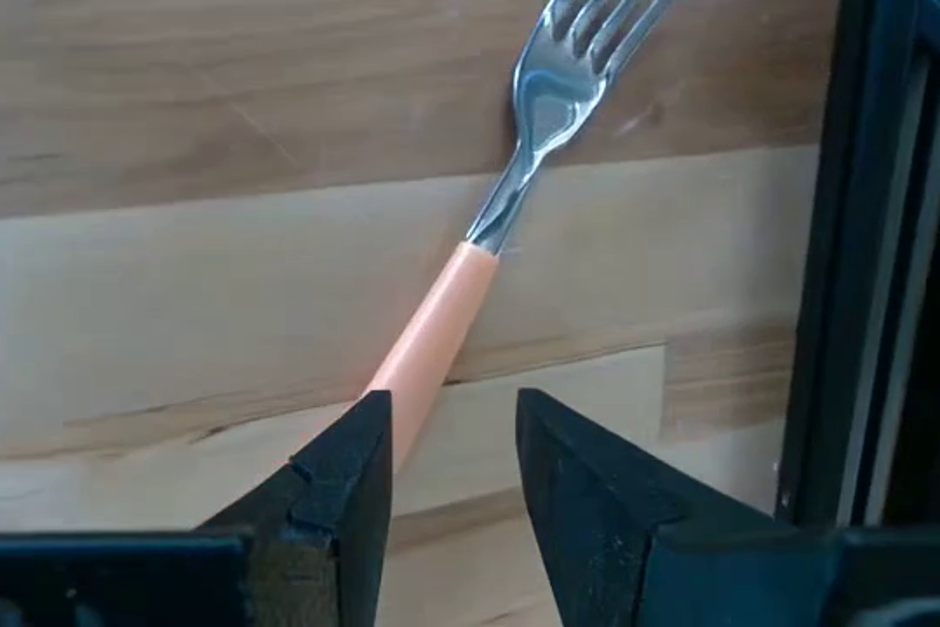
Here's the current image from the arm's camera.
Input: When listing objects in order starting from the image's left edge, does the black frame rail located at (867, 262) come before or after the gripper?
Output: after
Input: If a grasp were aimed at the exact centre of this view, on which side of the gripper would the black frame rail located at (867, 262) be, left or right?
Output: right
